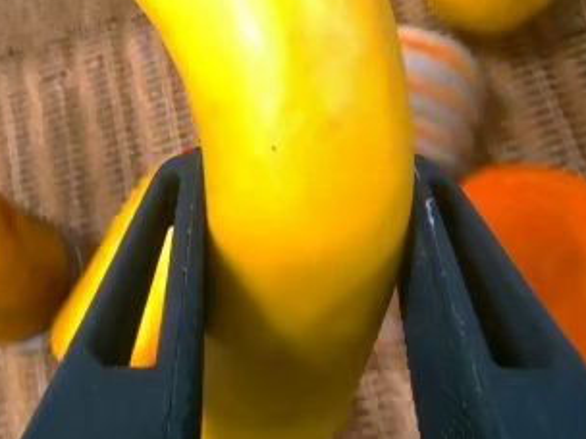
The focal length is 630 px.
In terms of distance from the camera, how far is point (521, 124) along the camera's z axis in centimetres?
29.8

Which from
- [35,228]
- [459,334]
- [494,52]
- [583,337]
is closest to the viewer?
[459,334]

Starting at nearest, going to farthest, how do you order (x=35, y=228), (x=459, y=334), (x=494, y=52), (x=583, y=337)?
(x=459, y=334), (x=583, y=337), (x=35, y=228), (x=494, y=52)

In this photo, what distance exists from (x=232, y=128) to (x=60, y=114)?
0.892 ft

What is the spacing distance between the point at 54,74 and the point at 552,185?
0.264m

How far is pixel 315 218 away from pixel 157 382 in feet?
0.110

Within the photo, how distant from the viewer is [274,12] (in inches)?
3.36

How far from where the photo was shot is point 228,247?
101 mm

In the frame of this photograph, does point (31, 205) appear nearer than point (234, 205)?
No

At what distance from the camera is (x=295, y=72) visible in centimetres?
8.8

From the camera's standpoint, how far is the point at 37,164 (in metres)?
0.327

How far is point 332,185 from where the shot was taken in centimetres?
9.4

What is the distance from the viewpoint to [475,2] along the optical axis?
27.7cm

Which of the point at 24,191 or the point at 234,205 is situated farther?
the point at 24,191

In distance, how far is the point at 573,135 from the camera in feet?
0.959

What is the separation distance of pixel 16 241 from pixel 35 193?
75 mm

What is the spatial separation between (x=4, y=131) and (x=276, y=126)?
0.294 metres

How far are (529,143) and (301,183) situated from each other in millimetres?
230

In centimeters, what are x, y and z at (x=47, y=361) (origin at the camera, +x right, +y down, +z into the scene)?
(-11.7, 6.8, 29.3)

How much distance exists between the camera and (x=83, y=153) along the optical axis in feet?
1.067

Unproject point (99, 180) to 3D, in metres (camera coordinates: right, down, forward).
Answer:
(-0.101, -0.021, 0.320)

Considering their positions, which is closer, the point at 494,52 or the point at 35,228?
the point at 35,228

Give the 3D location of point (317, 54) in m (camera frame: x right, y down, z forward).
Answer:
(0.003, -0.023, 0.088)
